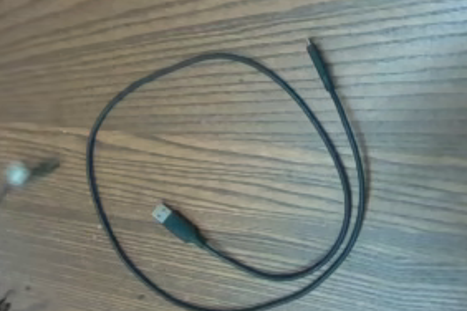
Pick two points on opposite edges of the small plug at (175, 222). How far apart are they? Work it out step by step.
Real span ≈ 4.9 cm
Opposite edges: (155, 207), (203, 243)
Span in pixels = √((203 - 155)² + (243 - 207)²) = 60 px
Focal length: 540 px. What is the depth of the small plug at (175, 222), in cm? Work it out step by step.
Depth = focal length × real span / span in pixels = 540 × 4.9 / 60 = 44.1 cm
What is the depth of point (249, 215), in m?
0.413
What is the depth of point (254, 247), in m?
0.413
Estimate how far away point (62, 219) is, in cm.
47.6
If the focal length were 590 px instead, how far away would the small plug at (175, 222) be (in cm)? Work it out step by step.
Depth = focal length × real span / span in pixels = 590 × 4.9 / 60 = 48.2 cm
